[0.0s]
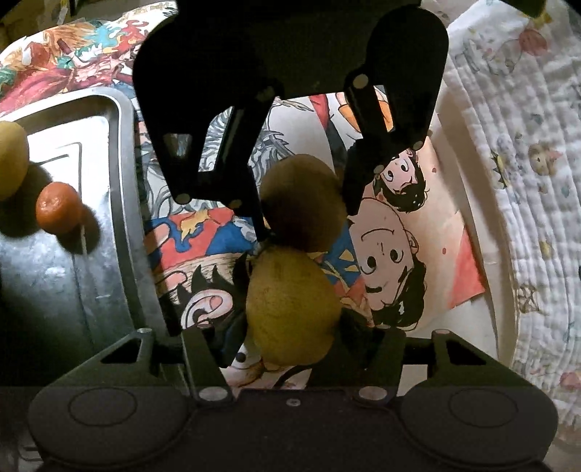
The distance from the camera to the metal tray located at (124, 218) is 14.0 centimetres.
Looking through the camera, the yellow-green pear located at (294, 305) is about 11.8 centimetres away.
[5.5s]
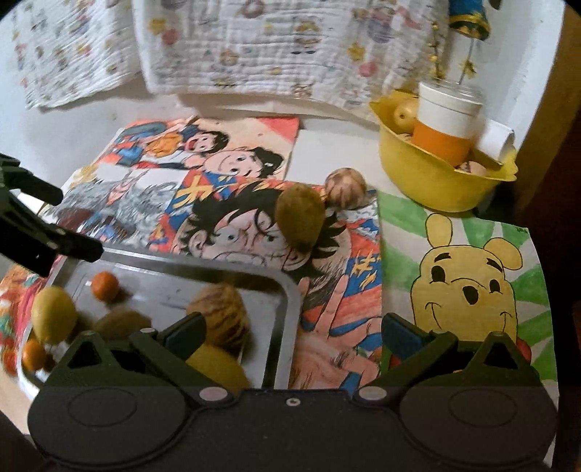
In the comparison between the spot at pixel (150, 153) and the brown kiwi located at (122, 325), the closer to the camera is the brown kiwi located at (122, 325).
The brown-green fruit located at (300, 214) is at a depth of 26.2 centimetres.
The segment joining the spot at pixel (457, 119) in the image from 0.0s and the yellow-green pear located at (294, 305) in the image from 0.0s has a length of 25.3 centimetres.
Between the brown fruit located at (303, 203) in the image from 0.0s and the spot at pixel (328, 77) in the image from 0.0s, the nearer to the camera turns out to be the spot at pixel (328, 77) in the image from 0.0s.
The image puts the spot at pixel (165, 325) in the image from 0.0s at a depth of 13.9 centimetres.
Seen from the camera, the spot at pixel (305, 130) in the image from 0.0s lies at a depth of 21.8 centimetres.
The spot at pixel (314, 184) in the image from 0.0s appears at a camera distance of 15.6 centimetres.
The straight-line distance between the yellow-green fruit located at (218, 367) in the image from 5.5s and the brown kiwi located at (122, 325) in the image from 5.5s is 9.3 centimetres.
